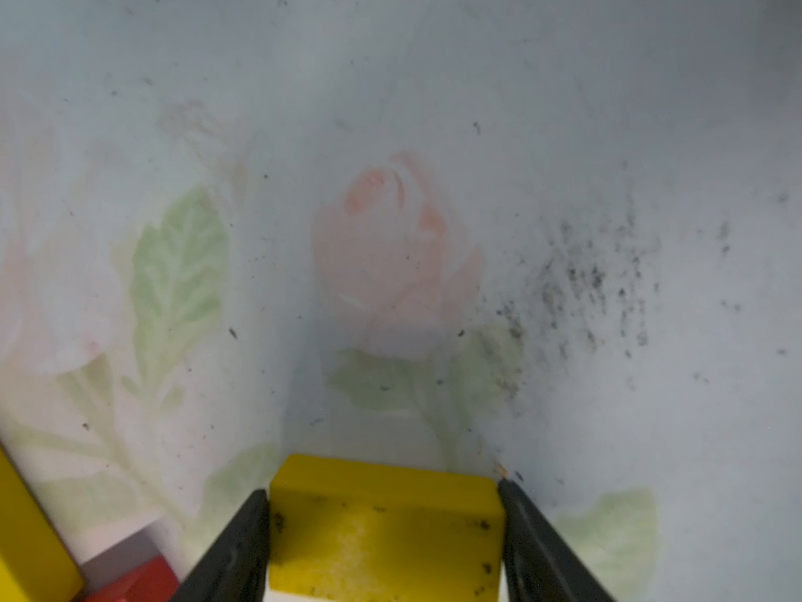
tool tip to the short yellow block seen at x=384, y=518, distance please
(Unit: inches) 0.5
